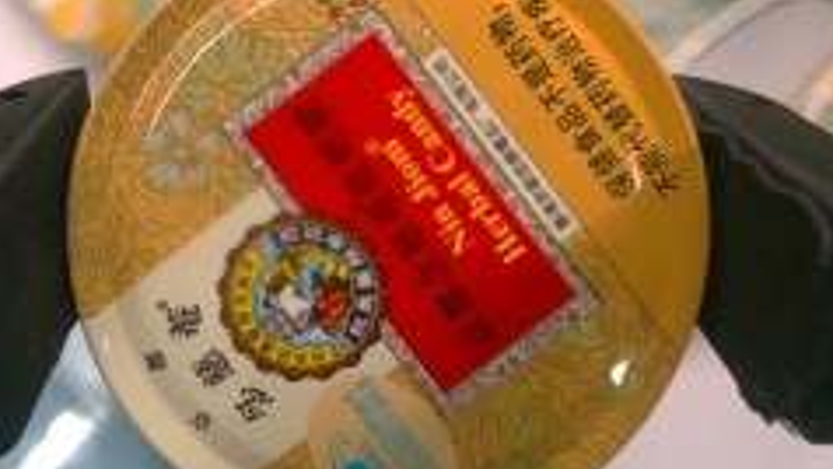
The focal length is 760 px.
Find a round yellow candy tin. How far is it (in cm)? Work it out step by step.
Position in the image: (390, 197)
Endpoints: (71, 231), (705, 231)
Apparent size = 705 - 71 = 634 px
Real size ~ 6.4 cm
Distance from the camera = focal length * real size / apparent size = 760 * 6.4 / 634 = 7.7 cm
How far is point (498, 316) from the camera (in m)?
0.076
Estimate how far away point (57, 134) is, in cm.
8.3
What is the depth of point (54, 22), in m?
0.250
